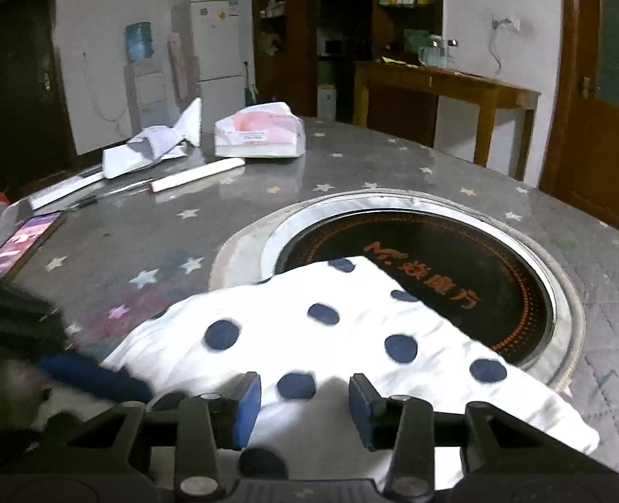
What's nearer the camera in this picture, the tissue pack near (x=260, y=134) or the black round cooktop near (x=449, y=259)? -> black round cooktop
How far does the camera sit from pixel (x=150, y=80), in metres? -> 2.975
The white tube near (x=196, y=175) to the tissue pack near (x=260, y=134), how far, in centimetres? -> 10.5
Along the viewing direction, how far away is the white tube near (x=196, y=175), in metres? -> 0.464
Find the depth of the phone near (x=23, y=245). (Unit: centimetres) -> 32.9
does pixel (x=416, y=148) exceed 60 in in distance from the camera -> No
